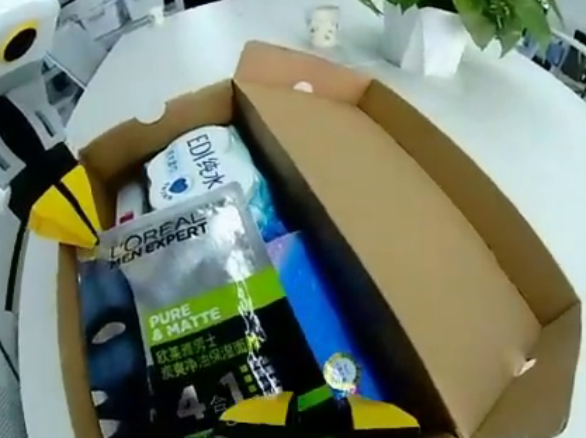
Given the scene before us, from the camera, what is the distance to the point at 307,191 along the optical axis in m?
0.153

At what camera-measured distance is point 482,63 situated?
1.599 feet

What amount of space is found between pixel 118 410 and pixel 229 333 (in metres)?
0.074

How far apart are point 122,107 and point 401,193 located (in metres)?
0.488

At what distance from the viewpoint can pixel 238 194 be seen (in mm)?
180

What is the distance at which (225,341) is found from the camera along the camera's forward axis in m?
0.127

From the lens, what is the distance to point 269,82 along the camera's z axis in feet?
0.840

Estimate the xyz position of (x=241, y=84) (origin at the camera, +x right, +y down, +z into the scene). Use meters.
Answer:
(-0.045, -0.113, 0.228)

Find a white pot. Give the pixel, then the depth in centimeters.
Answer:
[425,28], 34.7 centimeters

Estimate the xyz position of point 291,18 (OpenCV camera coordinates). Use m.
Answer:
(-0.016, -0.550, 0.676)

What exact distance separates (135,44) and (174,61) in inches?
17.19

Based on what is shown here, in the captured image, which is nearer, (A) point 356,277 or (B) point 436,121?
(A) point 356,277

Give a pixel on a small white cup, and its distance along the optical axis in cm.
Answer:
[323,25], 46.5 cm

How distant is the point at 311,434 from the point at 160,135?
0.252 meters

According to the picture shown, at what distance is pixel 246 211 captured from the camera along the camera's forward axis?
0.171 meters

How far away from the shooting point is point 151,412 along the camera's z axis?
0.347ft

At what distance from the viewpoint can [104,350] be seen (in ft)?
0.403

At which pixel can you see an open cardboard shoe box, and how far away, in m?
[474, 317], 0.129 m

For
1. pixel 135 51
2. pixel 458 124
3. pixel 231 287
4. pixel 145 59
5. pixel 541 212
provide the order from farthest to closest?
pixel 135 51 > pixel 145 59 > pixel 458 124 > pixel 541 212 > pixel 231 287

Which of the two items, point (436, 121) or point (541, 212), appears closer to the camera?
point (541, 212)
